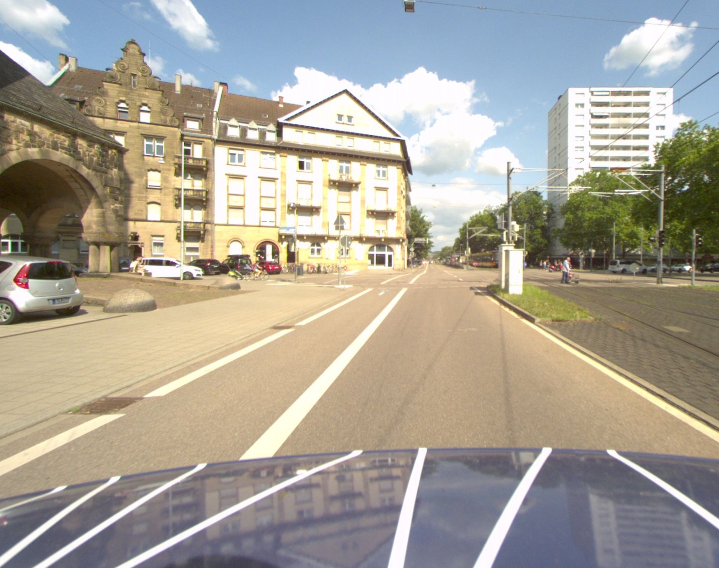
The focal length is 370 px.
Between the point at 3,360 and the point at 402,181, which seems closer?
the point at 3,360

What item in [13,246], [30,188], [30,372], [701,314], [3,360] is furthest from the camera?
[13,246]

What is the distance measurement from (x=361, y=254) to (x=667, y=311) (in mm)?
41414

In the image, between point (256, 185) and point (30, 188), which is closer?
point (30, 188)

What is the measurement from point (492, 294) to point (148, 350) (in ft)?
40.2

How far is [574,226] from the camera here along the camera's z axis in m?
69.7

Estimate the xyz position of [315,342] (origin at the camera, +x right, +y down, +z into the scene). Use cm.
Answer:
(-84, 124, 834)

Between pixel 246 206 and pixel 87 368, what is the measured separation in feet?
138

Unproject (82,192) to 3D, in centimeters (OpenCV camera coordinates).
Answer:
(-1185, -410, 1846)

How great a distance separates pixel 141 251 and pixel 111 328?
41.3 m

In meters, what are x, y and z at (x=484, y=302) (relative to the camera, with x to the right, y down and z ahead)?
(4.87, 0.73, 13.51)

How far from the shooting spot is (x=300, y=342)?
8494mm

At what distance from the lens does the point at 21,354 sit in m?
7.91

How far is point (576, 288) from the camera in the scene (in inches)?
740

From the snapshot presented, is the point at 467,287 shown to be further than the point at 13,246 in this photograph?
No

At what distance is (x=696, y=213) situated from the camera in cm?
3902

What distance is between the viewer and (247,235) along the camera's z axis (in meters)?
46.8

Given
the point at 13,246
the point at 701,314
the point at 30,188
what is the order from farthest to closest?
the point at 13,246 → the point at 30,188 → the point at 701,314

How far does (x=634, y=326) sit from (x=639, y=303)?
574cm

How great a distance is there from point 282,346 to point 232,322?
3.50 meters

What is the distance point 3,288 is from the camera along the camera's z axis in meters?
10.0

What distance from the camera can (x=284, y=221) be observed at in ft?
156

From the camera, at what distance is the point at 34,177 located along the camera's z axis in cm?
1854
